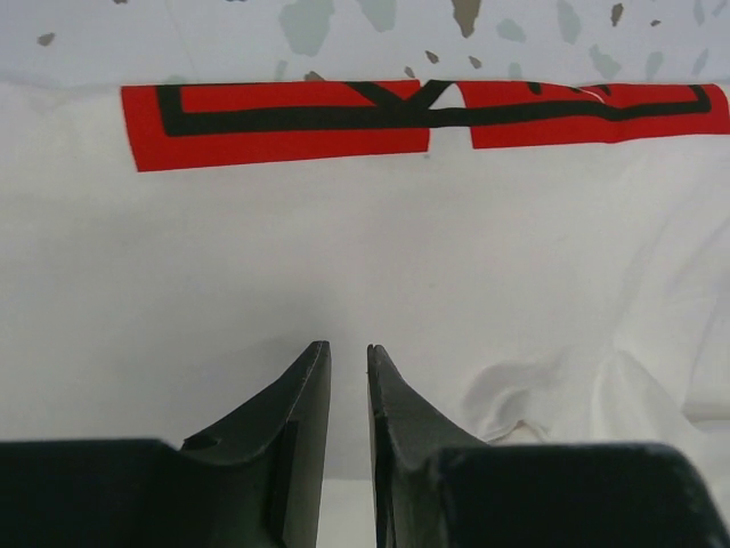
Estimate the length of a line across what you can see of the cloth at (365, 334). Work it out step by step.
Physical size ≈ 16.1 cm
Edges: (365, 87), (365, 477)
Apparent size = 477 - 87 = 390 px
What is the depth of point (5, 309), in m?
0.146
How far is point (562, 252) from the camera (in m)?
0.210
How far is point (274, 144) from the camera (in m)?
0.162
